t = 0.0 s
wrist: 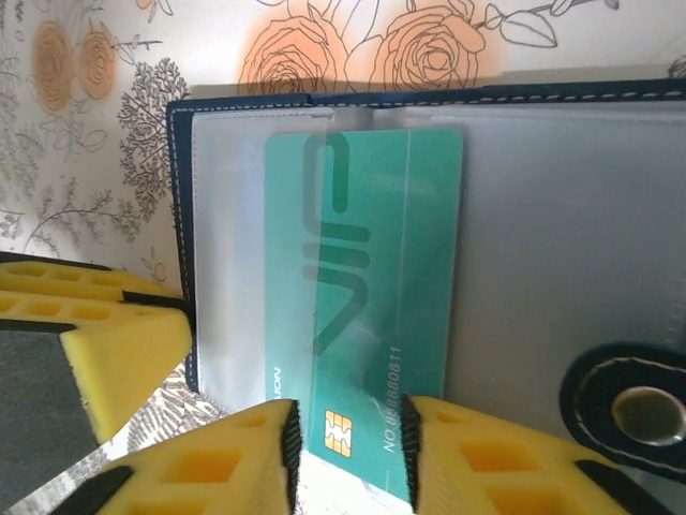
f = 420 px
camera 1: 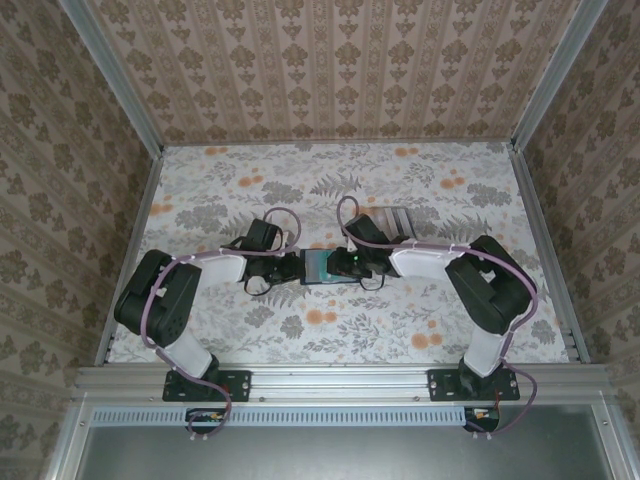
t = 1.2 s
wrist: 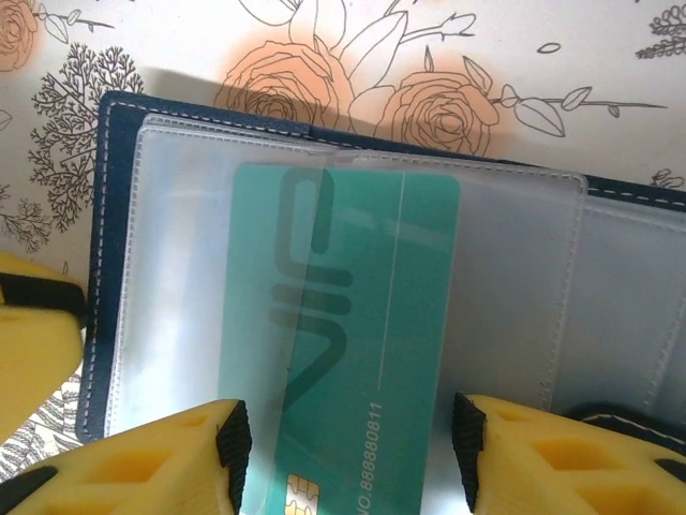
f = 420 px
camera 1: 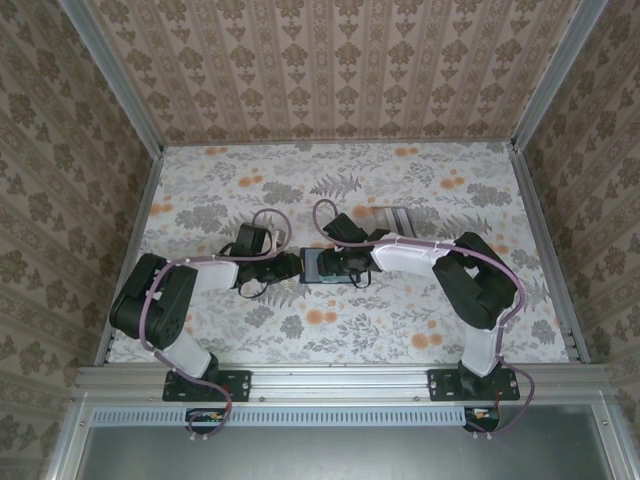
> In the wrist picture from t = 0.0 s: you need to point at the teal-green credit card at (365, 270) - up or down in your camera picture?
up
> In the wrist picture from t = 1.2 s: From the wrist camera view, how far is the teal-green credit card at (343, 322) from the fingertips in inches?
~1 in
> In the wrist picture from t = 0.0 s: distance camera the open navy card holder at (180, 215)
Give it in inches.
~6 in
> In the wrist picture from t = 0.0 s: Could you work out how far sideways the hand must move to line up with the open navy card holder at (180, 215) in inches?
left: 2 in
